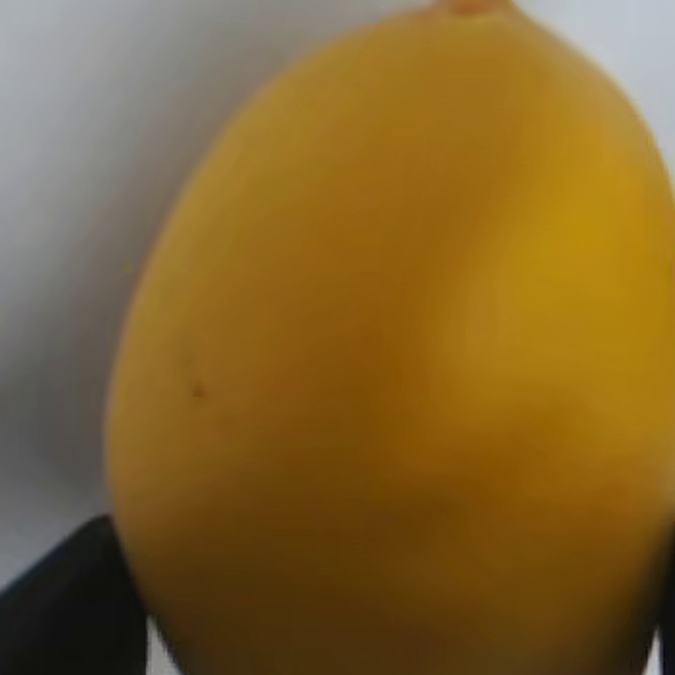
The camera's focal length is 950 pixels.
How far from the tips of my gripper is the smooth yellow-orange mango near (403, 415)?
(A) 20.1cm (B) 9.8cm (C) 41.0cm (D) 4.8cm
(D) 4.8cm
